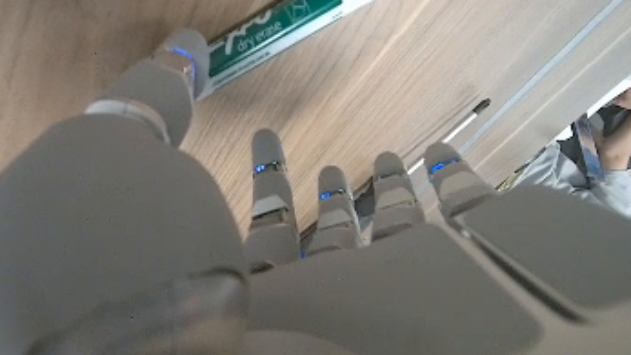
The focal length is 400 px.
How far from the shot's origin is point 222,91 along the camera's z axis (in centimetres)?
19.5

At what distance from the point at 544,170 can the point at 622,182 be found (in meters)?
0.260

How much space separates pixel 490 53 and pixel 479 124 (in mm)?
115

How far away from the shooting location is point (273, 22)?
165 mm

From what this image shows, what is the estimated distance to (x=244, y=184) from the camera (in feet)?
0.893

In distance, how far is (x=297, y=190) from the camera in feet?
1.061

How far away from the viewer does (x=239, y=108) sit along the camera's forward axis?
210 millimetres

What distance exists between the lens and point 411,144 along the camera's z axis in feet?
1.265

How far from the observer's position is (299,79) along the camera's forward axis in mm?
223

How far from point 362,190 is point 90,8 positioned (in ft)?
0.974

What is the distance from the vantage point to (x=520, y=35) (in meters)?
0.342

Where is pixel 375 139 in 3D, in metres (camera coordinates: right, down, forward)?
(0.043, -0.028, 0.335)

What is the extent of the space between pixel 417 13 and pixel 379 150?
0.129 meters

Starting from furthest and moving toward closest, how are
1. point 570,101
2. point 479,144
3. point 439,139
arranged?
point 570,101
point 479,144
point 439,139

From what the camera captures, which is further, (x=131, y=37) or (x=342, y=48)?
(x=342, y=48)

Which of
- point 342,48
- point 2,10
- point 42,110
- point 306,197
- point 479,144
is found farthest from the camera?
point 479,144

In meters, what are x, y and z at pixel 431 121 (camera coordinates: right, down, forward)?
(0.093, -0.045, 0.371)

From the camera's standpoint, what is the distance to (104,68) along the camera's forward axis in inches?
5.68

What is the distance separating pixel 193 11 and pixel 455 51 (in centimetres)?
20.8

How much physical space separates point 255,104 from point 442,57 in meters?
0.147

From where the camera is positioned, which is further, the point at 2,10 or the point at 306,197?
the point at 306,197

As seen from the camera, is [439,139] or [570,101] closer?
[439,139]

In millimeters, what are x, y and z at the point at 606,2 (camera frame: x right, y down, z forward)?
(233, -135, 390)
